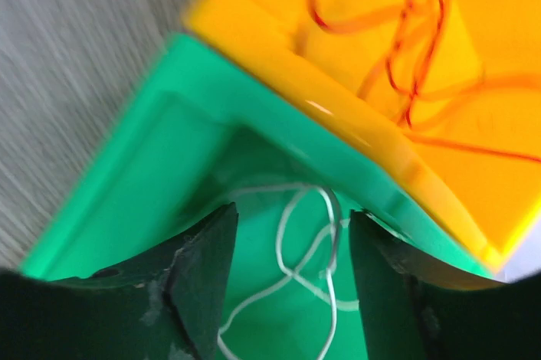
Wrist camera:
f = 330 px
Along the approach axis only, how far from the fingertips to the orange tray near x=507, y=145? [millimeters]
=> 50
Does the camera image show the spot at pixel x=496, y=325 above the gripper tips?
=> no
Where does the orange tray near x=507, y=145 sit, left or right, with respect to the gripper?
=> right
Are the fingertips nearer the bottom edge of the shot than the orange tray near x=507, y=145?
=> yes
